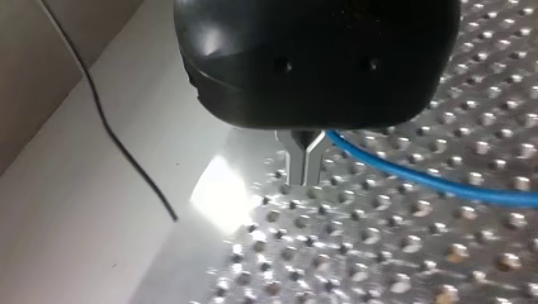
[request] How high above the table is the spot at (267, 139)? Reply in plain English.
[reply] Its height is 0 mm.
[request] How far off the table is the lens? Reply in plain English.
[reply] It's 180 mm up.
